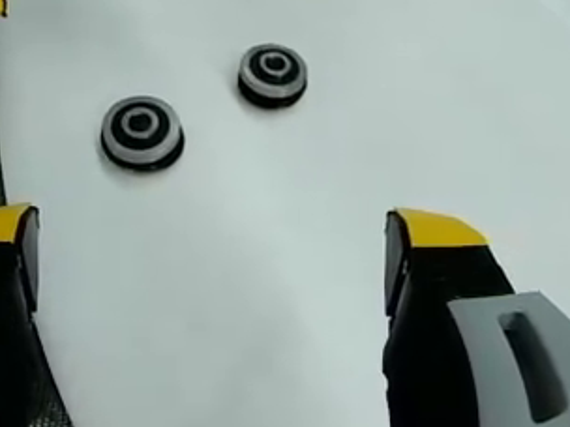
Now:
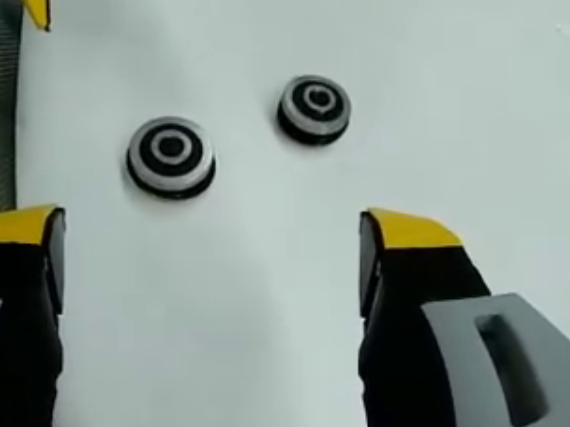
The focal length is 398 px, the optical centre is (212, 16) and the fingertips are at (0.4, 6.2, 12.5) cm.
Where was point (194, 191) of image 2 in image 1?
[165, 162]
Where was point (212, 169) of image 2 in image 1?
[181, 139]
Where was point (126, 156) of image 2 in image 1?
[100, 135]
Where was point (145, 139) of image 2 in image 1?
[116, 118]
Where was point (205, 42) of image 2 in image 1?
[163, 23]
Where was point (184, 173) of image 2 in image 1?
[154, 145]
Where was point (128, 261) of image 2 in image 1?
[110, 233]
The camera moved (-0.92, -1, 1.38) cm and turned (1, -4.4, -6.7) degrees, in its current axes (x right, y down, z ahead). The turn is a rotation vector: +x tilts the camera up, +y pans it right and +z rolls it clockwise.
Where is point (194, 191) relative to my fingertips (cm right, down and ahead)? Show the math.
In image 1: (165, 162)
Lens distortion: too large to triangulate
Depth ≈ 18.1 cm
Right of the camera ≈ -0.9 cm
Down from the camera ≈ 8.6 cm
Offset = (right, down, depth) - fingertips = (-0.9, 8.6, 18.1) - (0.4, 6.2, 12.5) = (-1.3, 2.4, 5.6) cm
Would closing now pinch that exact spot? no
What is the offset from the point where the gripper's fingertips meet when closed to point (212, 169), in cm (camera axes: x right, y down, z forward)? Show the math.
In image 1: (181, 139)
Lens distortion: too large to triangulate
Depth ≈ 19.1 cm
Right of the camera ≈ 0.0 cm
Down from the camera ≈ 7.7 cm
Offset = (right, down, depth) - fingertips = (0.0, 7.7, 19.1) - (0.4, 6.2, 12.5) = (-0.4, 1.5, 6.6) cm
Would closing now pinch that exact spot? no
